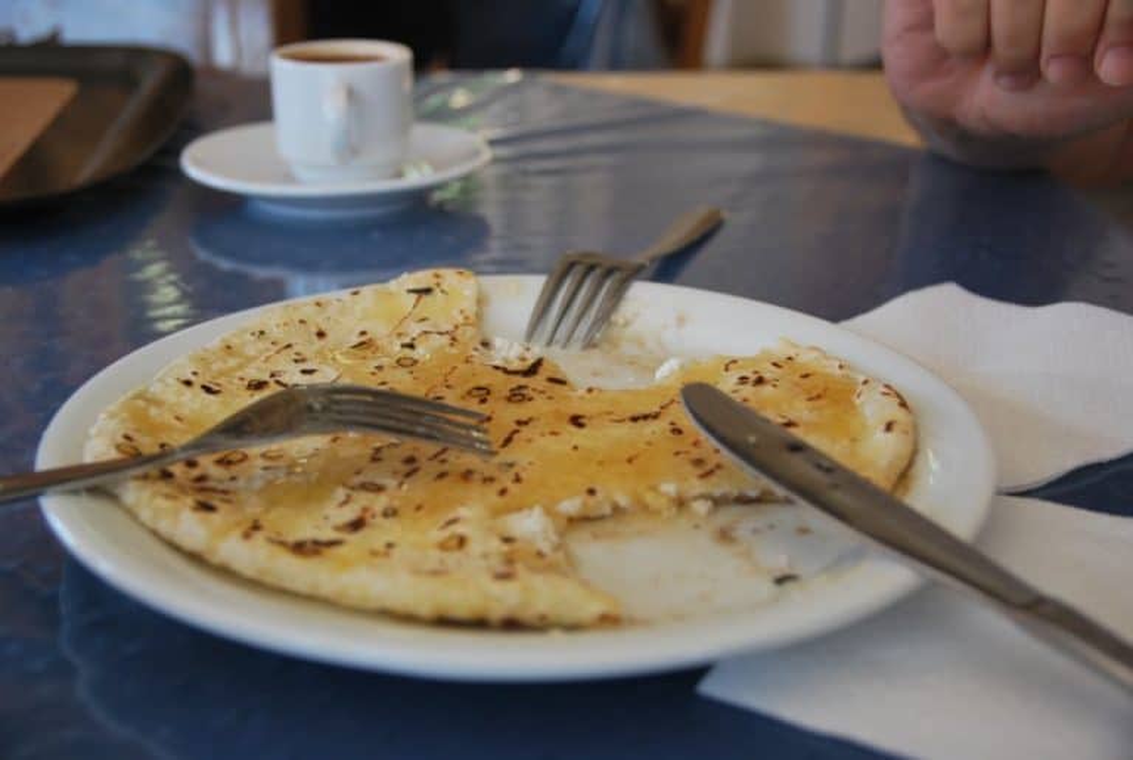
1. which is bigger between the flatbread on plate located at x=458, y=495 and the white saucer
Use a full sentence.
For the flatbread on plate located at x=458, y=495 versus the white saucer, the larger object is the flatbread on plate.
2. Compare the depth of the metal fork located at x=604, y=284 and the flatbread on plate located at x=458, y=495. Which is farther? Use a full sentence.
Comparing how far the metal fork located at x=604, y=284 and the flatbread on plate located at x=458, y=495 are from the camera, the farther is the metal fork.
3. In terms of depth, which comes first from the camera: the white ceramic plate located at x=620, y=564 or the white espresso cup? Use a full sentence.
Of the two, the white ceramic plate located at x=620, y=564 and the white espresso cup, the one nearest the camera is the white ceramic plate.
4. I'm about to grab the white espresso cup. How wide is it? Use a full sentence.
A gripper closing on the white espresso cup needs an opening of about 5.7 centimeters.
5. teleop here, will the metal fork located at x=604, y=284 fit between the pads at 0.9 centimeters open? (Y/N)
N.
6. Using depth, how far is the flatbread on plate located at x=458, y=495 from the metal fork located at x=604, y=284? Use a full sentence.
Between the flatbread on plate located at x=458, y=495 and the metal fork located at x=604, y=284, the distance is 15.5 centimeters.
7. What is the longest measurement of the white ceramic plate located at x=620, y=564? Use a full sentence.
The actual length of the white ceramic plate located at x=620, y=564 is close to 21.2 centimeters.
